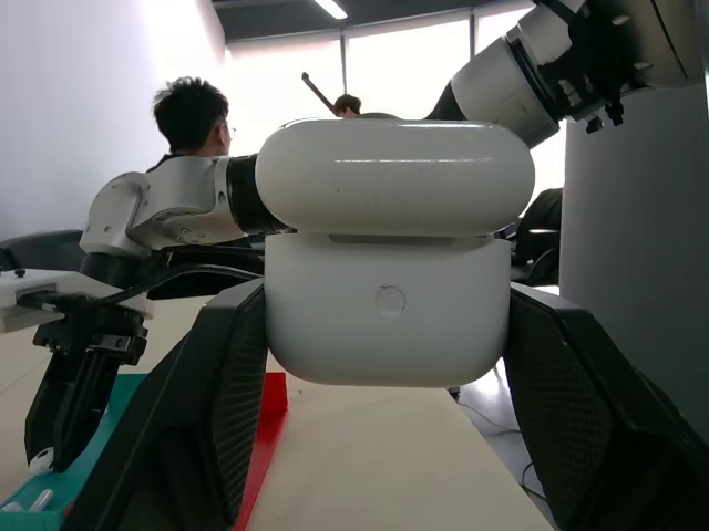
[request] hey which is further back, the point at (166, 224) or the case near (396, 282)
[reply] The point at (166, 224)
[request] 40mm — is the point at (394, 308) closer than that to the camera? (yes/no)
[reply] No
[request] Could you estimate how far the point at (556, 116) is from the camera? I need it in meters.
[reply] Approx. 0.257m
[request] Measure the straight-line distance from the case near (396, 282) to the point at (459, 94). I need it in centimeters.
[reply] Approx. 22.7cm
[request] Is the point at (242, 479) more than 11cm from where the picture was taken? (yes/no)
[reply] No
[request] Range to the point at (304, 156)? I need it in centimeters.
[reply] Approx. 7.5cm
